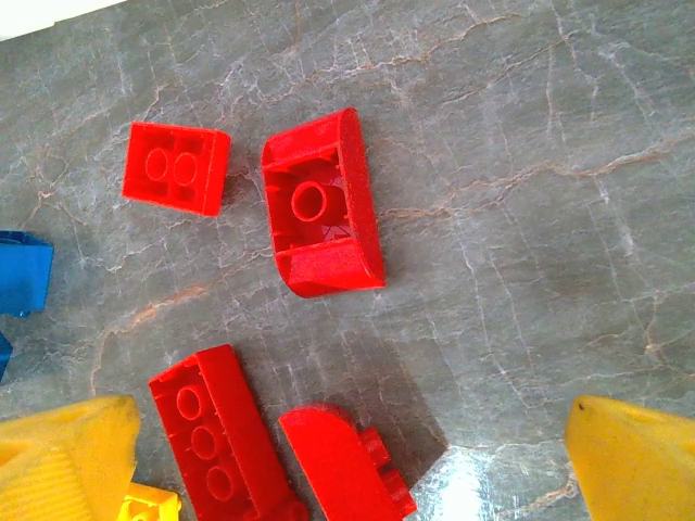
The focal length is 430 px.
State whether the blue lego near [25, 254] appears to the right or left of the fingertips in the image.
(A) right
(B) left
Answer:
B
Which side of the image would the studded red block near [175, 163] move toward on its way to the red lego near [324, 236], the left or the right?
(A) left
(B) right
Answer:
B
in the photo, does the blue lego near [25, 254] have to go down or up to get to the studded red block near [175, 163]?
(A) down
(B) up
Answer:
B
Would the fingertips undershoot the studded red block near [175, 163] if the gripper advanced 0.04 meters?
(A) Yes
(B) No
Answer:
A
